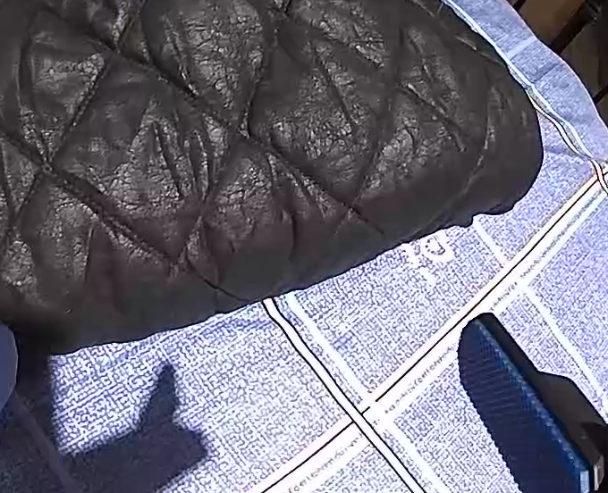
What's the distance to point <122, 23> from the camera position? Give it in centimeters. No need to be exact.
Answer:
Estimated at 23 cm.
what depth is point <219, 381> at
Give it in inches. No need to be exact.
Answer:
Somewhere near 12 in.
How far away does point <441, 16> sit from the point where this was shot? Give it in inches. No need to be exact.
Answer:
Approximately 12 in.
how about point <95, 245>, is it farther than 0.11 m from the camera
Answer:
Yes
